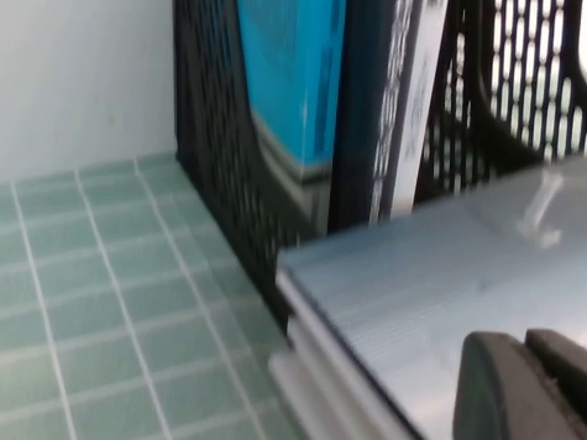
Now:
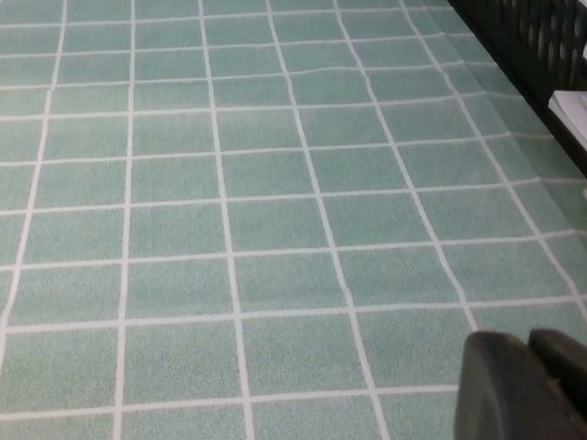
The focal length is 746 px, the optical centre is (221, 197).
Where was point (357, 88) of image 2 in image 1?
[113, 311]
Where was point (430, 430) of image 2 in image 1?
out of view
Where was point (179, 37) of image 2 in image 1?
out of view
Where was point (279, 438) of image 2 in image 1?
out of view
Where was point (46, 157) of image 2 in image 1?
out of view
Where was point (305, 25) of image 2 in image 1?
[59, 235]
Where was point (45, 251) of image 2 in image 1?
out of view
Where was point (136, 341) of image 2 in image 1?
out of view
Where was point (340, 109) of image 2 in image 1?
[97, 342]
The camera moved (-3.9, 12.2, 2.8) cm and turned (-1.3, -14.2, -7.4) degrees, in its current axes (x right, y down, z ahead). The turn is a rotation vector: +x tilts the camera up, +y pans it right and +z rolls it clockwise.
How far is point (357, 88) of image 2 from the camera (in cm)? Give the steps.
Same point in image 1: (113, 311)
Lens distortion: small
Corrected for the turn = (113, 311) rotated by (1.3, 14.2, 7.4) degrees = (286, 290)
Disparity in y = 290 − 88 = 202 px
Pixels from centre = 290 − 197 = 93 px
Depth = (focal length × move down − pixels from centre × move ahead) / disparity = (746 × 12.2 − 93 × 2.8) / 202 = (9101.2 − 260.4) / 202 = 8840.8 / 202 = 43.8 cm
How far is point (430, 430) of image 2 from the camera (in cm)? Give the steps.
Same point in image 1: out of view, so can't triangulate
Depth by eye ≈ 26.8 cm
